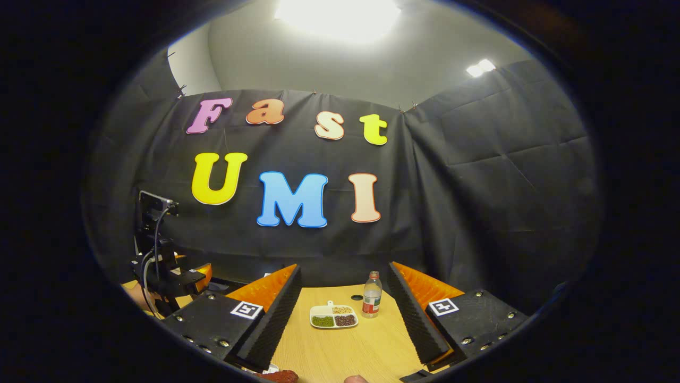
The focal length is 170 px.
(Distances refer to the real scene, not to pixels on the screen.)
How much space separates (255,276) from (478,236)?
1.077 meters

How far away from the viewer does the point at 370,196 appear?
897 mm

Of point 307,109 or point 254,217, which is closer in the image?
point 254,217

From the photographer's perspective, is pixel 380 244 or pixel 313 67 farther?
pixel 313 67

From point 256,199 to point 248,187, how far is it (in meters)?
0.079

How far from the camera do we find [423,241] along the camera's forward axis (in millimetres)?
869

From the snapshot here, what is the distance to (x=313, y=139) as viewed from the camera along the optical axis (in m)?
0.895

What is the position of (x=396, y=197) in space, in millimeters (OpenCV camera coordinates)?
(316, 12, 944)

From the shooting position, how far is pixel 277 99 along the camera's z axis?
0.894 m

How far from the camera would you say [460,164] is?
0.737m

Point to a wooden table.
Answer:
(345, 346)

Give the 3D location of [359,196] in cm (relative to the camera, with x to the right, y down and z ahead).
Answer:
(9.5, 0.4, 88.1)

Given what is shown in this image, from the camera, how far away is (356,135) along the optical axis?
98.8 centimetres

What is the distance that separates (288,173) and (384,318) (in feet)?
2.681

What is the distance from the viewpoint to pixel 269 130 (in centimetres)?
83.2

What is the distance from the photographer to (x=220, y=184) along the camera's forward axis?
69.3 cm

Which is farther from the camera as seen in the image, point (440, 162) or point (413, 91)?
point (413, 91)

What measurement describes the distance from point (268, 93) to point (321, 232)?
107.2 centimetres
